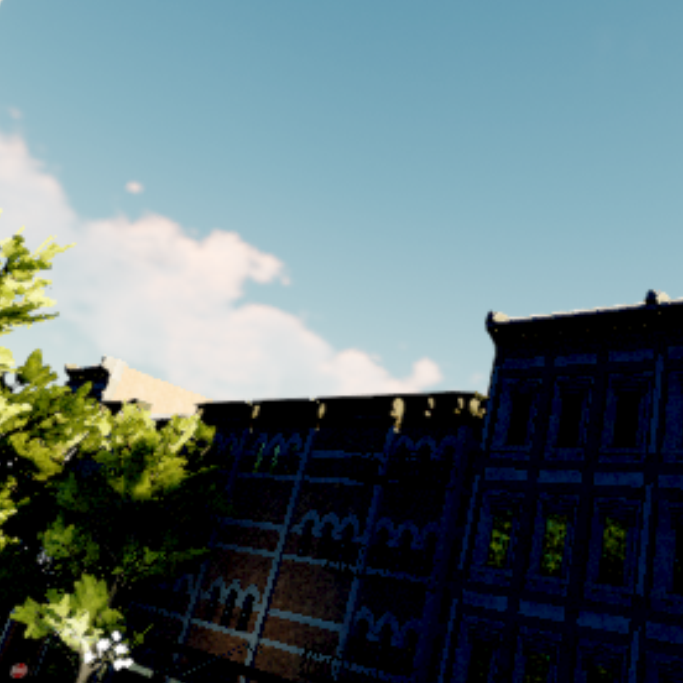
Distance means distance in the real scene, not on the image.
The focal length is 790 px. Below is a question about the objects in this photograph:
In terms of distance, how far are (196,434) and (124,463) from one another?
2929mm

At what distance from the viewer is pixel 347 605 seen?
24.3m

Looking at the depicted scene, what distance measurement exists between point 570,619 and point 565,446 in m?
3.96

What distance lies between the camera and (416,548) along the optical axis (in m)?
23.3

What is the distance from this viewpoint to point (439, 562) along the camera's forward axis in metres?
22.3

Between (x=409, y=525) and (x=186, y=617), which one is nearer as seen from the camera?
(x=409, y=525)

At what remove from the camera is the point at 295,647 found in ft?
83.8

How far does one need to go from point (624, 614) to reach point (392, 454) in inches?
392

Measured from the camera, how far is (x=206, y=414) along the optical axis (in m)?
34.7

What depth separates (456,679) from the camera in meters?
19.7

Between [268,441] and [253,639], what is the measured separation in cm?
677

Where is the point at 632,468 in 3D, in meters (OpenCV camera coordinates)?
(6.70, 2.85, 17.68)

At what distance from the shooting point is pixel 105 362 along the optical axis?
4274cm

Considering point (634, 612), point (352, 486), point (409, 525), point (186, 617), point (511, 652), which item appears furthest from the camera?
point (186, 617)

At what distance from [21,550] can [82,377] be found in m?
14.0

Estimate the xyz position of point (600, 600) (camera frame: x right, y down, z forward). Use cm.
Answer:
(577, 557, 1747)

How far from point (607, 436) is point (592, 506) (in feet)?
5.42

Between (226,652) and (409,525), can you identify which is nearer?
(409,525)

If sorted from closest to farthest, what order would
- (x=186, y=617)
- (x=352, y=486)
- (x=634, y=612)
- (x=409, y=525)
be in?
1. (x=634, y=612)
2. (x=409, y=525)
3. (x=352, y=486)
4. (x=186, y=617)

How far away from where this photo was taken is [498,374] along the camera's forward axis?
857 inches

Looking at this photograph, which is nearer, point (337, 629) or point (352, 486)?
point (337, 629)

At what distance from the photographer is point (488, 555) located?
794 inches

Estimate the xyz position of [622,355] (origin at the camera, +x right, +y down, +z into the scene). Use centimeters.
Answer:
(705, 31, 1899)
